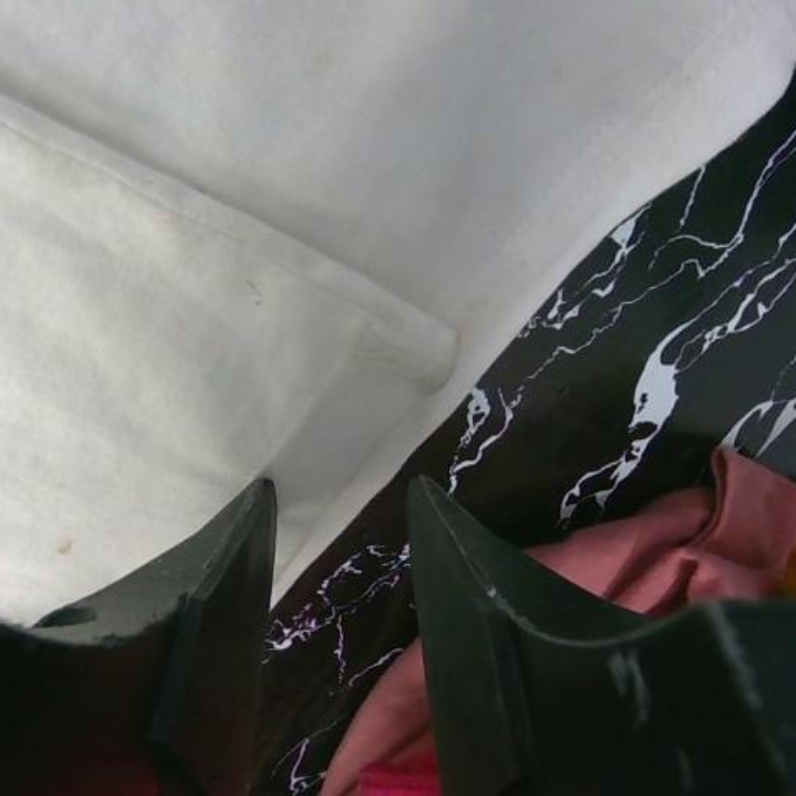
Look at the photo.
The cloth at <62, 191> lies at roughly 0.104 meters from the camera.
To line up with the cloth at <62, 191>, the gripper must shift left.
